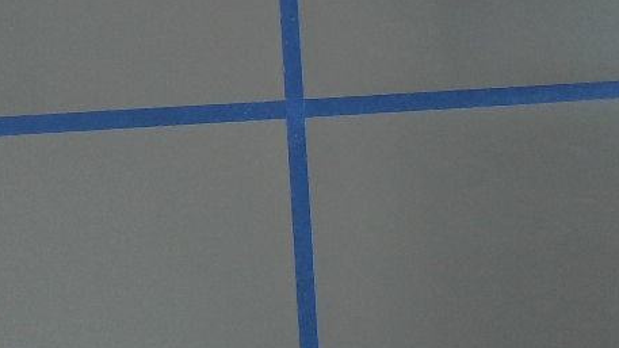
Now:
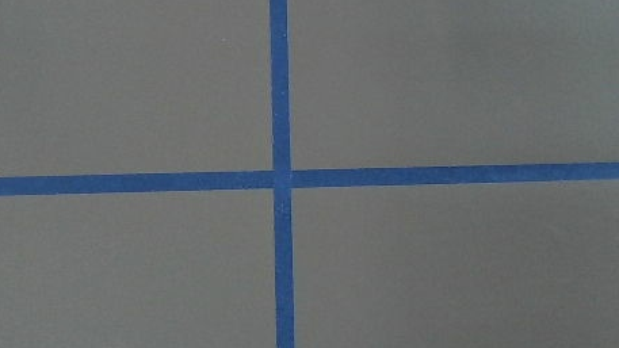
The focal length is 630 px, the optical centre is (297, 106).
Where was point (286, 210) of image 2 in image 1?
[300, 140]
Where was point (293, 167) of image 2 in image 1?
[305, 95]
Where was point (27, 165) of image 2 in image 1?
[30, 103]
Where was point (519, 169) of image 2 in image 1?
[540, 90]
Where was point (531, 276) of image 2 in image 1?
[553, 199]
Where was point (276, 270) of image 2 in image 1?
[293, 201]
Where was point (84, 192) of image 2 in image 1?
[91, 129]
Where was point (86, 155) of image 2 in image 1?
[90, 90]
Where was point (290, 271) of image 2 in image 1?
[307, 202]
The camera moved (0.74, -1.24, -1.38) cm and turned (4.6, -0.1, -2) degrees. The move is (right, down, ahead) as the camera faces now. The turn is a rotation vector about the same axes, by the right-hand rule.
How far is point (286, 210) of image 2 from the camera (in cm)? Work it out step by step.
In image 1: (300, 140)
Lens distortion: small
Without the rotation = (300, 140) rotated by (-4.6, 0.1, 2) degrees = (299, 191)
Parallax in y = 191 - 210 = -19 px
Pixels from centre = 191 - 106 = 85 px
Depth = (focal length × move down - pixels from centre × move ahead) / parallax = (630 × (-1.24) - 85 × (-1.38)) / (-19) = (-781.2 - (-117.3)) / (-19) = -663.9 / (-19) = 34.9 cm
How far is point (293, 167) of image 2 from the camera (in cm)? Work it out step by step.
In image 1: (305, 95)
Lens distortion: small
Without the rotation = (305, 95) rotated by (-4.6, 0.1, 2) degrees = (306, 146)
Parallax in y = 146 - 167 = -21 px
Pixels from centre = 146 - 106 = 40 px
Depth = (focal length × move down - pixels from centre × move ahead) / parallax = (630 × (-1.24) - 40 × (-1.38)) / (-21) = (-781.2 - (-55.2)) / (-21) = -726 / (-21) = 34.6 cm
